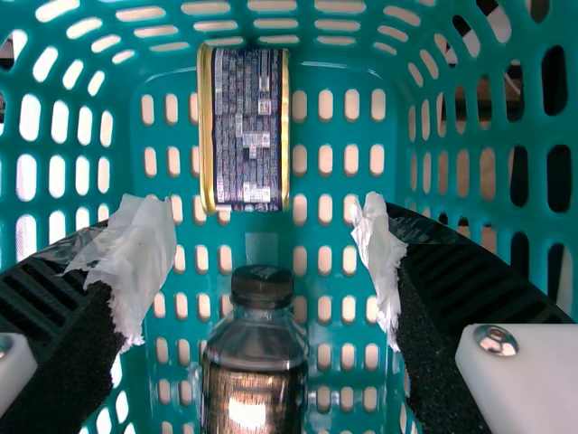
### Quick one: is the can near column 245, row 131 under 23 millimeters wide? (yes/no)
No

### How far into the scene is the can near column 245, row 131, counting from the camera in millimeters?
200

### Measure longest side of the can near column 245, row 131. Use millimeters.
92

